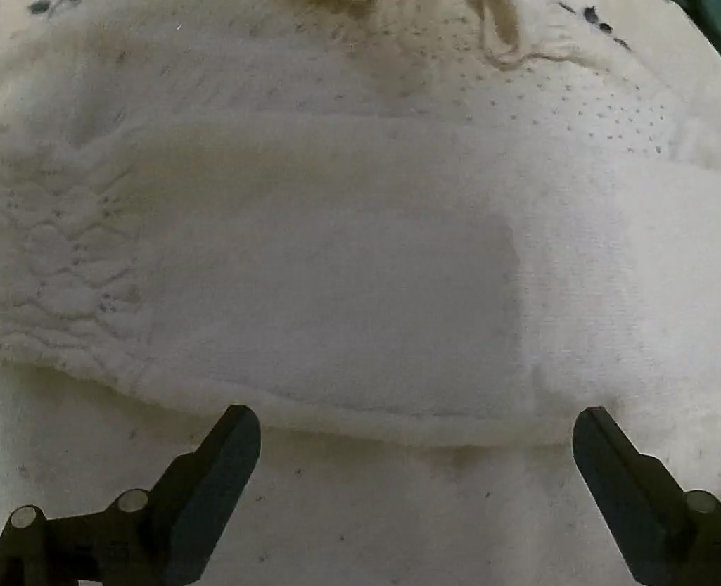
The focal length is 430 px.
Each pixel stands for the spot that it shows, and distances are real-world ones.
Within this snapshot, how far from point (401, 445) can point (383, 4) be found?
139 mm

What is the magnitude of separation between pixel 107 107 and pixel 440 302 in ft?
0.39

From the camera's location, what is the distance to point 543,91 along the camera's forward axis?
12.4 cm

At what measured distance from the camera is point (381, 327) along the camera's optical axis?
0.350 ft

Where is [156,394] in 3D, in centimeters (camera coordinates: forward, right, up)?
(10.3, -5.4, -2.6)

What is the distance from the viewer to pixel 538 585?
0.10 m

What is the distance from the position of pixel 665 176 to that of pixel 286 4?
0.15 m

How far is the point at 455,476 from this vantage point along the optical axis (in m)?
0.10

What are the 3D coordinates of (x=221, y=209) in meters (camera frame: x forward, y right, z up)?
(0.110, -0.037, 0.022)

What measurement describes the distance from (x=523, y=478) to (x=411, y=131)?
102 millimetres

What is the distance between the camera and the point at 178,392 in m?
0.10

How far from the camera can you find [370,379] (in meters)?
0.10

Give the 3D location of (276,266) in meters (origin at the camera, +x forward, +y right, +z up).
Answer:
(0.109, -0.021, 0.007)

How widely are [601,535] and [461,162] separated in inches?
4.78

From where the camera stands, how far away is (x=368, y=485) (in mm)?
102

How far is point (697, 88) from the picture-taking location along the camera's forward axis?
0.458ft

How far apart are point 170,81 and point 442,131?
0.279 ft

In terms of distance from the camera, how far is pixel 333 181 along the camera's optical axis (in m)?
0.11
